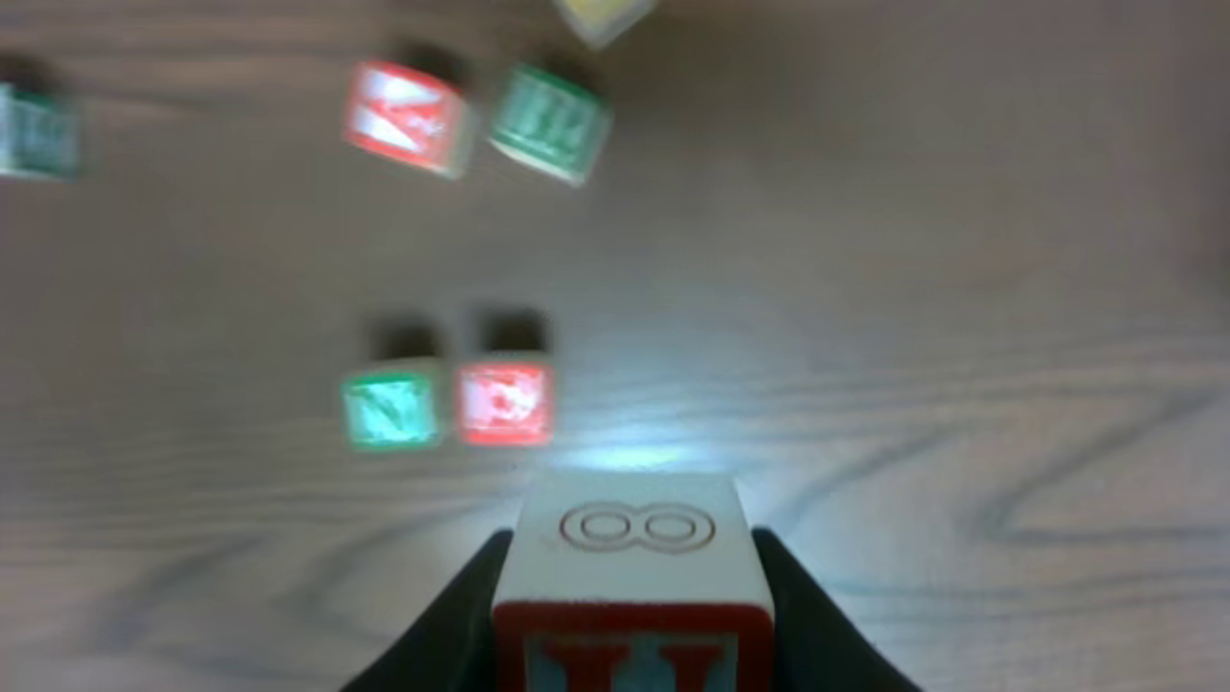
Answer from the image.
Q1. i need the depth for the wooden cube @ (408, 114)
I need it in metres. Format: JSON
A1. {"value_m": 0.218}

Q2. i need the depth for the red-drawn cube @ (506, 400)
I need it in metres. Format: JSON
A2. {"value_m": 0.235}

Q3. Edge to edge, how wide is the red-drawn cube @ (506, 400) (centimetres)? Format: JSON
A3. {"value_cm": 3.5}

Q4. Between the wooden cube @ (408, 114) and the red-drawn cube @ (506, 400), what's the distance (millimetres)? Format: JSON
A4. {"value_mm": 108}

